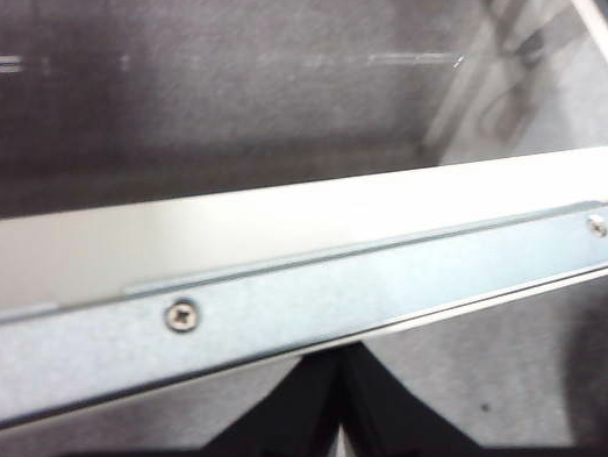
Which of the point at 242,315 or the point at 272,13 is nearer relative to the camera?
the point at 242,315

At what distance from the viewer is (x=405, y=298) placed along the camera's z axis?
11.5cm

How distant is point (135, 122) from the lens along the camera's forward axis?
0.640ft

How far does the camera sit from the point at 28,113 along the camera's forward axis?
0.18m

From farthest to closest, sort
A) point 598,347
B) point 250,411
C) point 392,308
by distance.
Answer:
point 598,347
point 392,308
point 250,411

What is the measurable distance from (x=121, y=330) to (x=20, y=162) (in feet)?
0.35

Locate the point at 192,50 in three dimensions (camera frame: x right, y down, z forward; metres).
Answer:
(-0.042, -0.068, 0.208)

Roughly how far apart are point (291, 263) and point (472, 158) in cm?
15.8

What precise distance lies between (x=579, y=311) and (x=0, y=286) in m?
0.24

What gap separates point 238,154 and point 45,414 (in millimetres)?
129

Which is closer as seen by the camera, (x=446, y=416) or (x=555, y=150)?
(x=446, y=416)

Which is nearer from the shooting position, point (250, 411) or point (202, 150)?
point (250, 411)

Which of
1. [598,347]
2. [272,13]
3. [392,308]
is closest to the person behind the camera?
[392,308]

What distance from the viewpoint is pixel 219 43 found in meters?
0.21

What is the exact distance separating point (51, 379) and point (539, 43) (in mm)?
273

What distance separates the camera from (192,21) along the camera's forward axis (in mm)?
210

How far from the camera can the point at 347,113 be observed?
0.740ft

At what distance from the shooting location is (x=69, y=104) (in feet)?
0.62

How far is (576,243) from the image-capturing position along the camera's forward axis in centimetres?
12.9

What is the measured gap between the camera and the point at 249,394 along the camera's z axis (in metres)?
0.19

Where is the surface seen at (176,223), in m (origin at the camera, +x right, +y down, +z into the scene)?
(-0.026, -0.001, 0.111)

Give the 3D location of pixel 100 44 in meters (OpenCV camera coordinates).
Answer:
(-0.072, -0.066, 0.196)

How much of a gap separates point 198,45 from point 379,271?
5.32 inches
